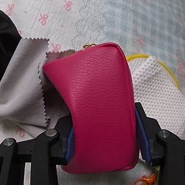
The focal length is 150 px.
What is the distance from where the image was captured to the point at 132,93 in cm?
10.1

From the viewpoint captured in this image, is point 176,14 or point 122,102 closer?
point 122,102

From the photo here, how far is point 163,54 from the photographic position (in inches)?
7.87

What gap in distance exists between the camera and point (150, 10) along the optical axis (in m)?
0.20

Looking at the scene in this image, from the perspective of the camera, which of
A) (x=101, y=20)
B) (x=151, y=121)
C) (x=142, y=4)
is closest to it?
(x=151, y=121)

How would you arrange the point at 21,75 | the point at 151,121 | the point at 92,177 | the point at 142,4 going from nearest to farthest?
the point at 151,121, the point at 21,75, the point at 92,177, the point at 142,4

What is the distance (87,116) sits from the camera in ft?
0.32

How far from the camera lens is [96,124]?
0.10 meters

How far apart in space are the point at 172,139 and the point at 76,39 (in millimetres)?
141

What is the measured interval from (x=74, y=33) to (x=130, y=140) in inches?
5.06

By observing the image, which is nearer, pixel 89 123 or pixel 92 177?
pixel 89 123

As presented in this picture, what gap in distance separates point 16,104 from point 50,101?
0.04 meters

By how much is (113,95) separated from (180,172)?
63mm

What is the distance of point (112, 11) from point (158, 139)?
17.4 cm

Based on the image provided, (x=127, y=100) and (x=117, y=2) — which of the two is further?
(x=117, y=2)

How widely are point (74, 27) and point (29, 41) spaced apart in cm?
6.6

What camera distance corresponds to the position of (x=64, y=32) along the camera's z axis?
0.16 metres

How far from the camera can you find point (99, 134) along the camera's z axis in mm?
97

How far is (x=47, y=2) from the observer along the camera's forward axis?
0.15 metres

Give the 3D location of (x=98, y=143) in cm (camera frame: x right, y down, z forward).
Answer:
(0.4, 3.5, 9.7)

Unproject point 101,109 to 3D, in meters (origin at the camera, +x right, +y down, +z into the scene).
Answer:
(0.006, 0.011, 0.097)

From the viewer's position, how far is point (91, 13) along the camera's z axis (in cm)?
16.9

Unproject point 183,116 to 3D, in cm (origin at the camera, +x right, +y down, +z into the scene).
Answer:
(11.3, 3.5, 16.0)
